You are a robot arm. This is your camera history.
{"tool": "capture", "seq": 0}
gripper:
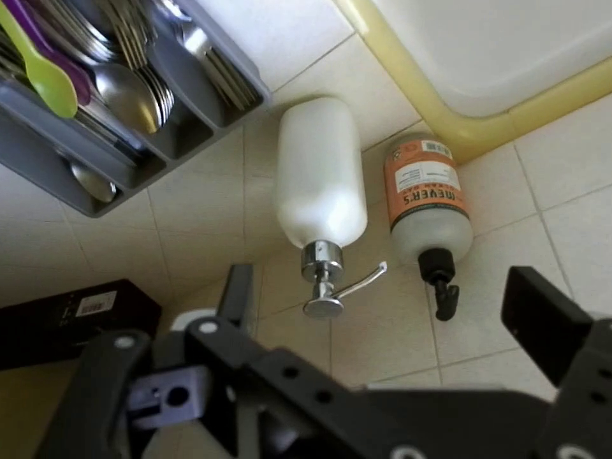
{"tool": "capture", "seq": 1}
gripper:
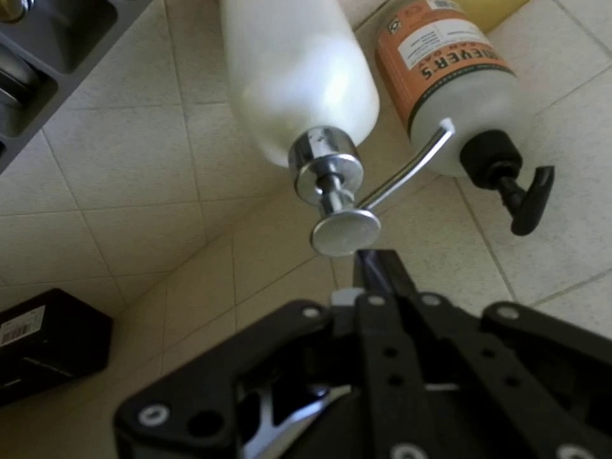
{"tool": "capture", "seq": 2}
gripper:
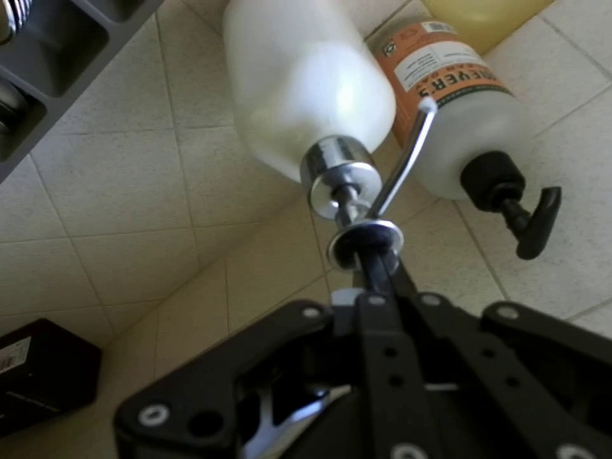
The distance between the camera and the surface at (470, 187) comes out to 25 cm.
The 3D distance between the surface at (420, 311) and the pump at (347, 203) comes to 7 cm.
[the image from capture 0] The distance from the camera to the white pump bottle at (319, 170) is 35 cm.
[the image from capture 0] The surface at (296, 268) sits 56 cm from the camera.
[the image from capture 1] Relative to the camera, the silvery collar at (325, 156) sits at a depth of 19 cm.
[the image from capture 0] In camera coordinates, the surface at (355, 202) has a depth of 35 cm.
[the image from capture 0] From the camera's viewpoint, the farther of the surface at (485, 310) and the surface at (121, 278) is the surface at (121, 278).
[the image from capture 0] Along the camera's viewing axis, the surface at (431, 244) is 38 cm out.
